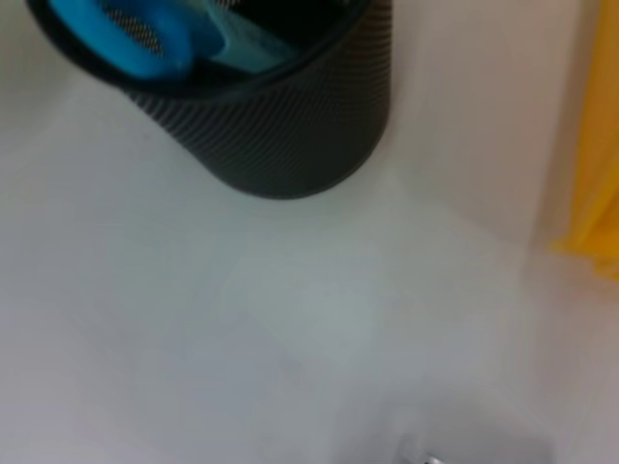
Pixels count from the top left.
Input: Depth to the spot at pixel (283,393), please. Round it.
Output: 20cm
Input: Depth to the spot at pixel (533,404), please. Round it.
Output: 20cm
Input: Depth to the spot at pixel (360,138), please. Round it.
Output: 19cm
